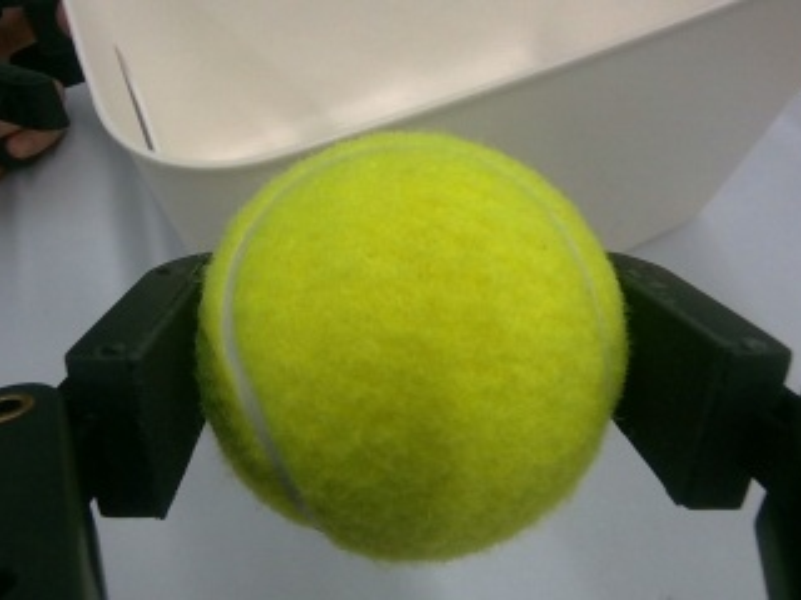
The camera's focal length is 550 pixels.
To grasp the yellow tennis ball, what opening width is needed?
Something like 6.7 cm.
